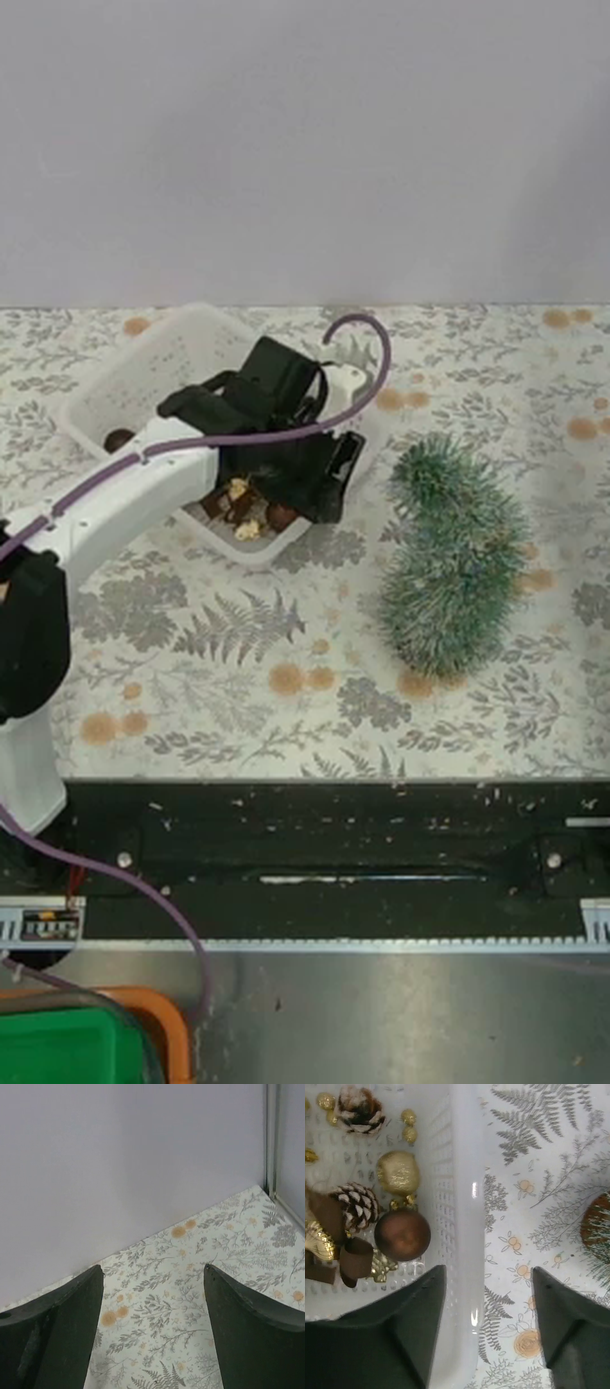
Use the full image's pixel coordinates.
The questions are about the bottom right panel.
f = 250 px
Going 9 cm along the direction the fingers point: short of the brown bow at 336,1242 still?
no
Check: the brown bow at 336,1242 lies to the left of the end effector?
yes
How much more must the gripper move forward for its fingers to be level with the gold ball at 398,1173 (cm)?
8.7 cm
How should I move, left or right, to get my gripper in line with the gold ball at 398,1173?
left
